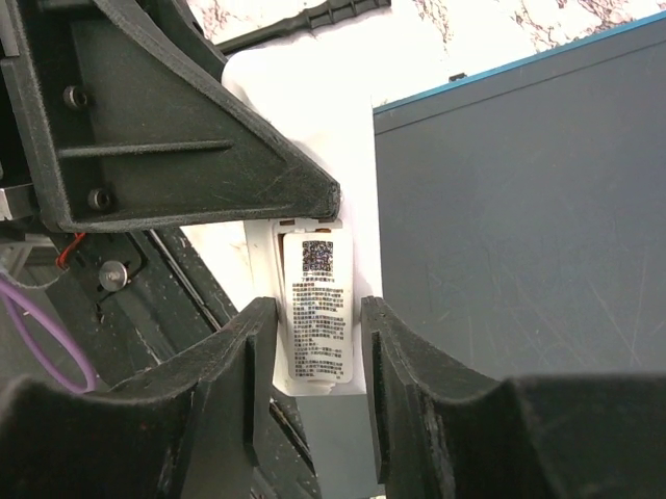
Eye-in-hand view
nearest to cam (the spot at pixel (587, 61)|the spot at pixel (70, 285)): the spot at pixel (587, 61)
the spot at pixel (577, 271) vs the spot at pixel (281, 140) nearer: the spot at pixel (281, 140)
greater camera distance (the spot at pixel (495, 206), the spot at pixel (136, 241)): the spot at pixel (136, 241)
